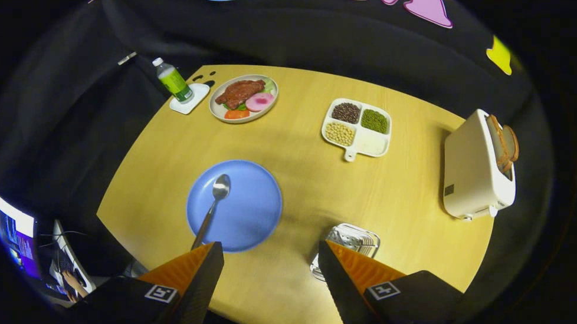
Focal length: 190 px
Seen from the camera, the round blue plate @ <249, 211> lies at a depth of 34.9 cm.
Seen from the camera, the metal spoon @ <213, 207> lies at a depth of 35.4 cm.
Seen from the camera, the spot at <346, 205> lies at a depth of 34.0 cm.
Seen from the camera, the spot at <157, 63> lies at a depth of 39.3 cm.
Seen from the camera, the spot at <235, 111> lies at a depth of 48.7 cm.
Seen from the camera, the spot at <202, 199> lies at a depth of 37.0 cm.
